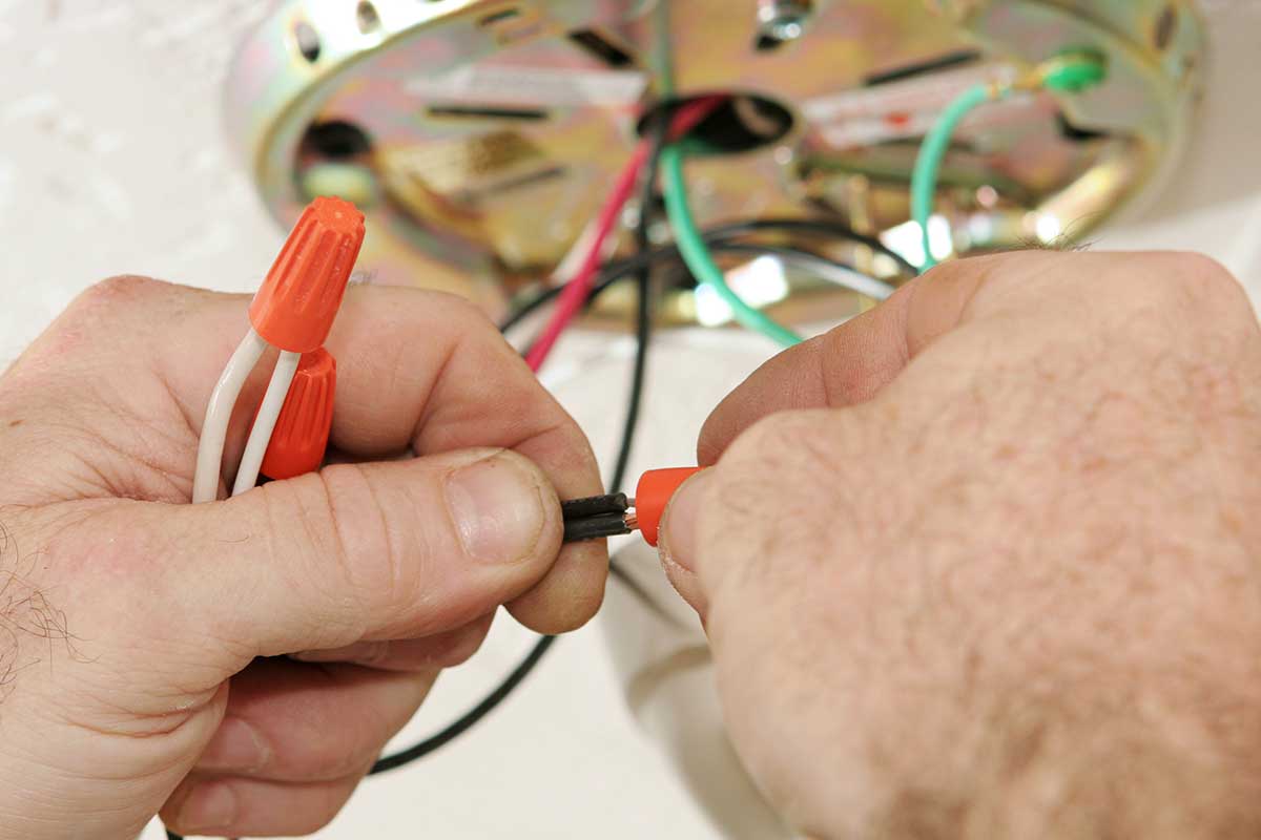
The breadth of the orange wire nut at (309,277) is about 0.011 meters.
A ruler laid along the orange wire nut at (309,277) would read about 0.023 meters.
The orange wire nut at (309,277) has a depth from the camera of 0.232 meters.
